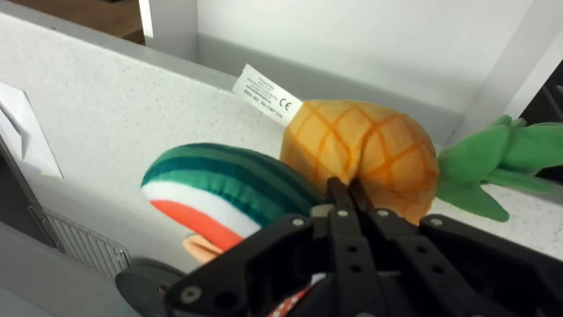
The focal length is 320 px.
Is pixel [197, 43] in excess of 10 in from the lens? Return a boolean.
true

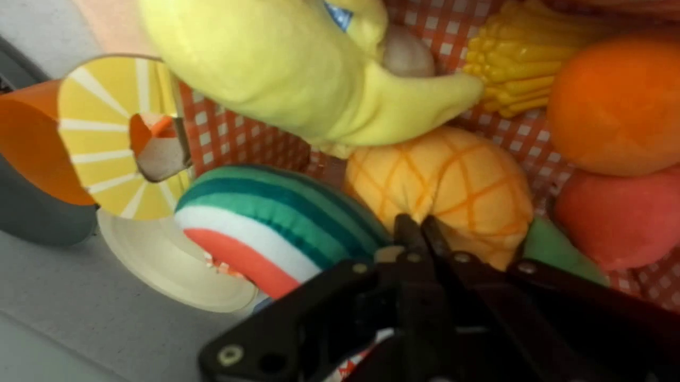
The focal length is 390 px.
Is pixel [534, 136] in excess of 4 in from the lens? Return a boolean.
true

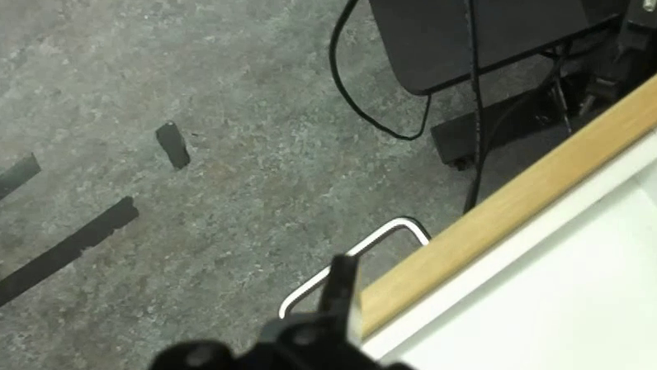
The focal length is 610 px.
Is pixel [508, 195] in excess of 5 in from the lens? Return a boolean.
true

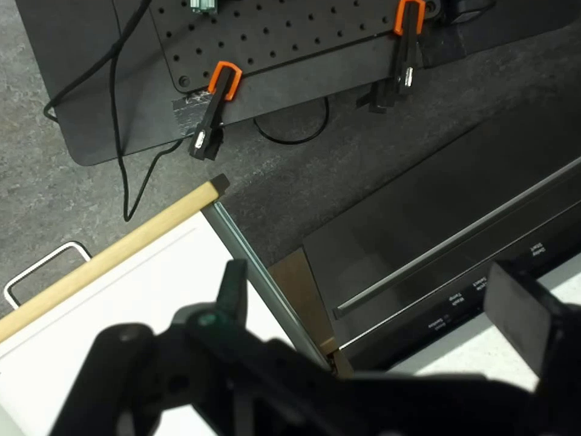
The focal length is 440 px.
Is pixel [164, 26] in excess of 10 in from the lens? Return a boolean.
true

